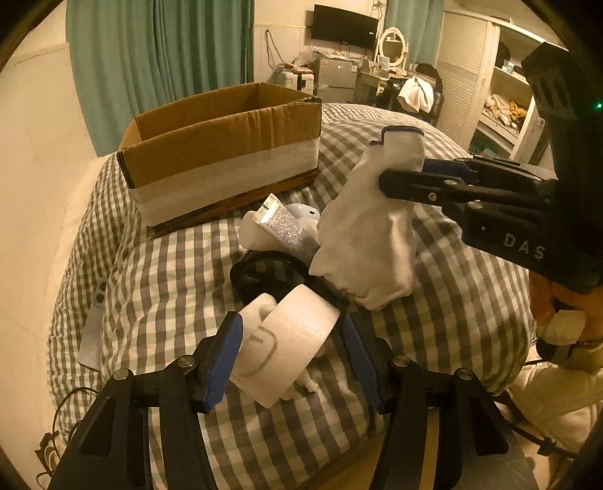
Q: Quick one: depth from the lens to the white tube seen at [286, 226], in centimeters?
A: 18.1 centimeters
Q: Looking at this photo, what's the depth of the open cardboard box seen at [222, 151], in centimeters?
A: 20.0 centimeters
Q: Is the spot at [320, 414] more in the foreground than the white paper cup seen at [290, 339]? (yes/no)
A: no
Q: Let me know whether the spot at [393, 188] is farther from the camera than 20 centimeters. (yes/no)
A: no
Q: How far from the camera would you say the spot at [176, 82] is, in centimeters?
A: 160.2 centimeters
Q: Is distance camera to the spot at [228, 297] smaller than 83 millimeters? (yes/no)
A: no
